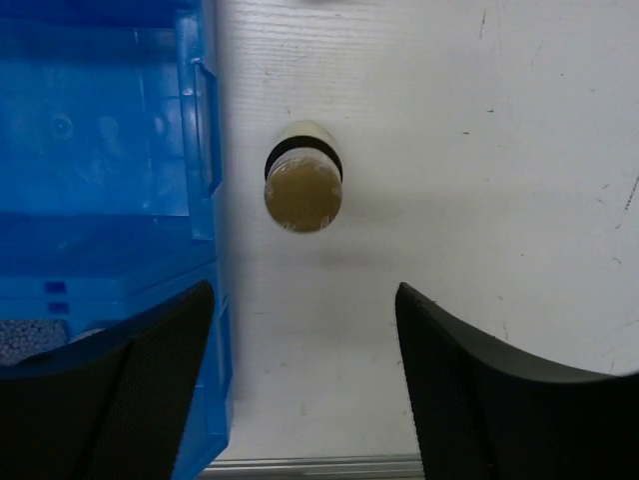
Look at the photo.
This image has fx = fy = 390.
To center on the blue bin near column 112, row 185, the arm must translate left.
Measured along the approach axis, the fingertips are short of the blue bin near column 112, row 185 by 128 mm.
